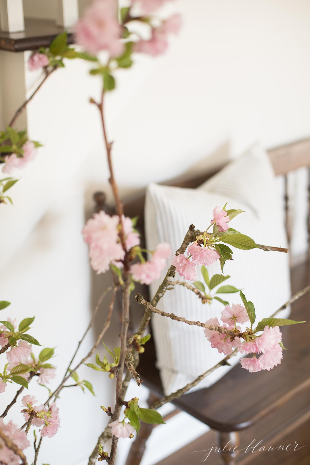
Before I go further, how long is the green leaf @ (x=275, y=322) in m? 0.062 m
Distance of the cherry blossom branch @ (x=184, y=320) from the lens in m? 0.816 m
